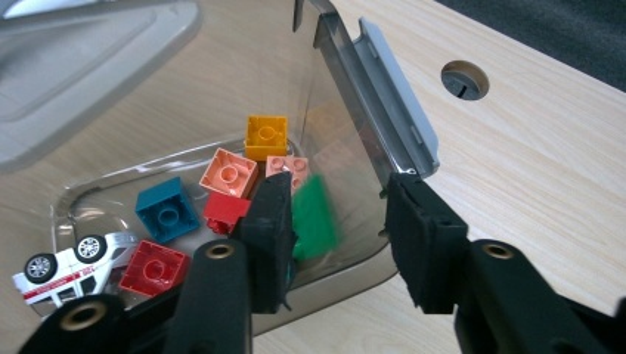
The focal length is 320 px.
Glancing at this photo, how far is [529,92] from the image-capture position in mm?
320

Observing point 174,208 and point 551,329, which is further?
point 174,208

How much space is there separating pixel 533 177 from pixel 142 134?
34.4 cm

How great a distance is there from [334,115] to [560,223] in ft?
0.74

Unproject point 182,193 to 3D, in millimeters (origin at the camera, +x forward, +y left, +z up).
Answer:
(223, 91, -12)

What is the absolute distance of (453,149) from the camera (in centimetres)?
28.9

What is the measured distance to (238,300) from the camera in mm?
56

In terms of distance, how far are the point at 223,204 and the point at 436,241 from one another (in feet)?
0.57

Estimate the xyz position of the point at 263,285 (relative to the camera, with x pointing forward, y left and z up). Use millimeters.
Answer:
(76, 12, -26)

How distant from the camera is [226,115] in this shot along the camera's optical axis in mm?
284

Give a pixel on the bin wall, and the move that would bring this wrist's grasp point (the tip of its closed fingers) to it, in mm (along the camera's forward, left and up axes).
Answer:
(377,81), offset (44, -23, 53)

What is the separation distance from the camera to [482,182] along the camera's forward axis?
0.28 meters

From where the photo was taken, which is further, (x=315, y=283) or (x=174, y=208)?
(x=174, y=208)

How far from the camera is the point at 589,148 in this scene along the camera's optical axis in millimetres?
300

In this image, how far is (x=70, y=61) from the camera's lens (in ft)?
0.94

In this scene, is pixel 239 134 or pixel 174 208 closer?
pixel 174 208

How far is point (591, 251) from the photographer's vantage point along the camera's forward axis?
0.858ft

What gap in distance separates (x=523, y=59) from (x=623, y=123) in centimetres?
11.2

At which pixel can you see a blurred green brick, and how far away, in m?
(313,217), 0.242 m

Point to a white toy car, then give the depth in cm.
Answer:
[67,269], 18.8 cm
